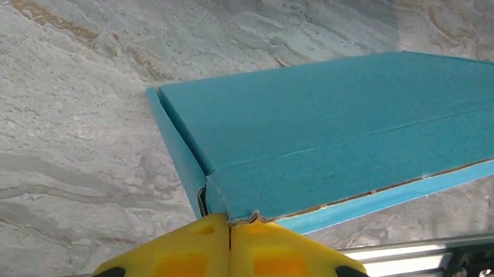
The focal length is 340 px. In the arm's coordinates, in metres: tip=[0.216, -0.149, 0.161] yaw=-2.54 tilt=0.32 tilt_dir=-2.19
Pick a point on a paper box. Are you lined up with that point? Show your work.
Paper box: at (348, 156)
Going straight down, the gripper lands at: (163, 86)
Error right in the image ~ 0.041 m
Error up in the image ~ 0.013 m (measured in the arm's xy plane; from this camera angle, the point appears below the landing spot)
Image right, in the arm's axes = (cos(yaw), sin(yaw)) = (cos(-2.54), sin(-2.54)) = (-0.824, -0.566)
Image up, in the arm's axes = (-sin(yaw), cos(yaw)) = (0.566, -0.824)
Move = error right * image right + error up * image up = 0.041 * (-0.824, -0.566) + 0.013 * (0.566, -0.824) = (-0.026, -0.034) m
Goal = tip + move = (0.216, -0.149) + (-0.026, -0.034) = (0.190, -0.183) m
Distance to move = sqrt((-0.026)**2 + (-0.034)**2) = 0.043 m
Lined up (within 0.02 m)? 0.043 >= 0.02, so no
